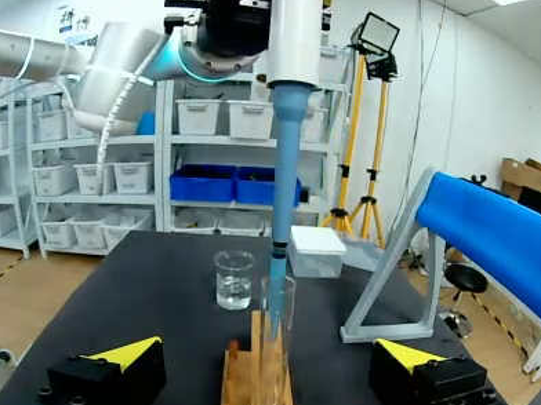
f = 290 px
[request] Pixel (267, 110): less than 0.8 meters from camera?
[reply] No.
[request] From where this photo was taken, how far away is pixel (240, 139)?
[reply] ~1.79 meters.
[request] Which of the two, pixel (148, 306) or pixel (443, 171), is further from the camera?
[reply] Pixel (443, 171).
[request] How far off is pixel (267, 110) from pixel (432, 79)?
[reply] ~1.75 meters.
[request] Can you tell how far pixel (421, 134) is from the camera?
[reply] ~2.40 meters.
